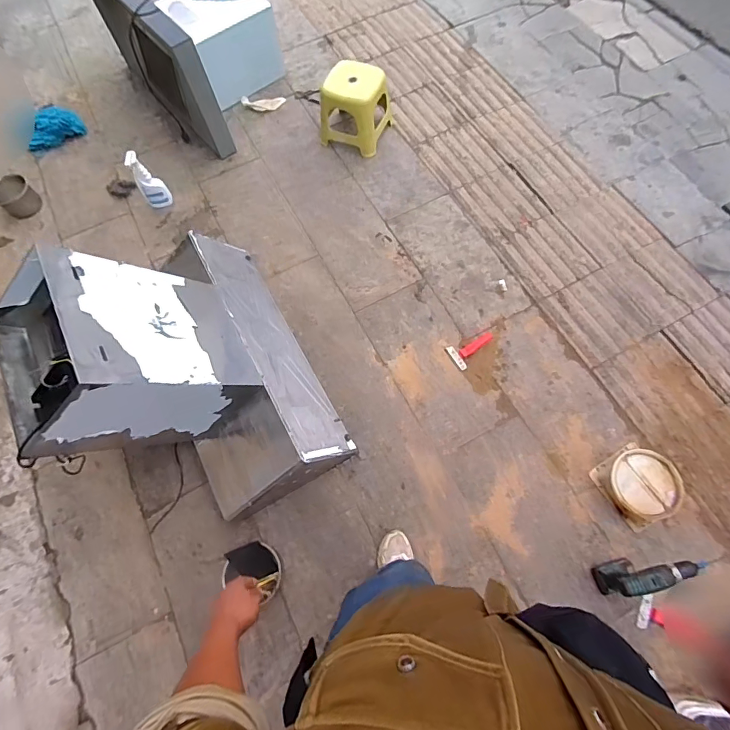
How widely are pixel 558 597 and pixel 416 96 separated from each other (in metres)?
2.076

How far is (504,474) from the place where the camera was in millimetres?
1346

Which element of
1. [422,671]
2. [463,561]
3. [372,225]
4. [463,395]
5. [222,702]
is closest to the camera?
[422,671]

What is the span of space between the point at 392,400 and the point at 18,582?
117.6 cm

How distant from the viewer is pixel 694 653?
3.837ft

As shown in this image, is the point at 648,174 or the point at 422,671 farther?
the point at 648,174

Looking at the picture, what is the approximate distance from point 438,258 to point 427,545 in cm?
99.4

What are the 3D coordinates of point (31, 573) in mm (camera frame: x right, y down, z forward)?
(-938, 582, 1243)

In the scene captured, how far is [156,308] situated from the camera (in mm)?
1084

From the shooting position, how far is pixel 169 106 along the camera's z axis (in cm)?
193.7

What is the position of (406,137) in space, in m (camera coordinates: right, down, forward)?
(0.185, -1.025, 1.901)

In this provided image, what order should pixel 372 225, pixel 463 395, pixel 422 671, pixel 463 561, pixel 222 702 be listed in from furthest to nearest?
1. pixel 372 225
2. pixel 463 395
3. pixel 463 561
4. pixel 222 702
5. pixel 422 671

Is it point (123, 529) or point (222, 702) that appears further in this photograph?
point (123, 529)

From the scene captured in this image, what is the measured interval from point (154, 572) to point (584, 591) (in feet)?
3.982

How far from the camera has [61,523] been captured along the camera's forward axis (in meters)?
1.299

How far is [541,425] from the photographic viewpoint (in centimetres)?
139.7

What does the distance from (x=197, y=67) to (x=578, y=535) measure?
2033mm

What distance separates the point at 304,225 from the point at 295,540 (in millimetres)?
1142

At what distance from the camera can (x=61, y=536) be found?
129.1 cm

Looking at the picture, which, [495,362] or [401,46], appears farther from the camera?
[401,46]

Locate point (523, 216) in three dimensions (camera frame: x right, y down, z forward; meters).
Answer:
(0.626, -0.594, 1.689)

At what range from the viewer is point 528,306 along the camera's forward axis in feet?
5.053

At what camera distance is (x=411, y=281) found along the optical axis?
1.589 m
